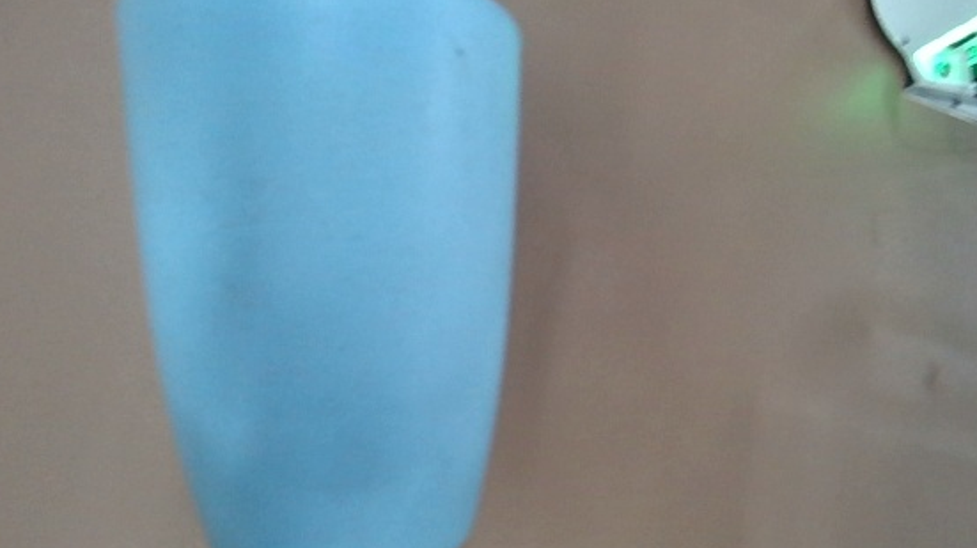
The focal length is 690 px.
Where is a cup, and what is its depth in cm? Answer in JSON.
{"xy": [323, 94], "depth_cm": 11.0}
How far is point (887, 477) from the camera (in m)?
0.594
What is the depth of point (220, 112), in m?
0.110
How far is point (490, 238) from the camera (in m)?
0.131
